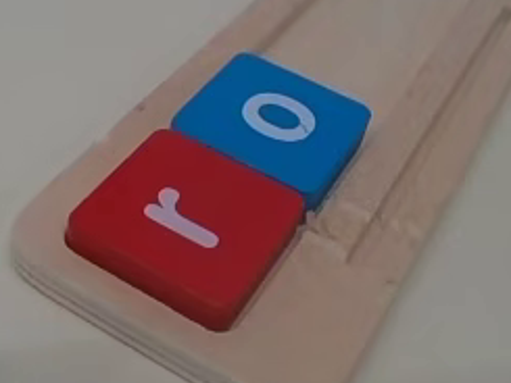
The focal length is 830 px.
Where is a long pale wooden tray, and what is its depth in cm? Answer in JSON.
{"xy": [409, 15], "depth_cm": 19.5}
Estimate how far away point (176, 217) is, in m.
0.134
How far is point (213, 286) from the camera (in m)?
0.126
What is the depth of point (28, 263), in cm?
13.0
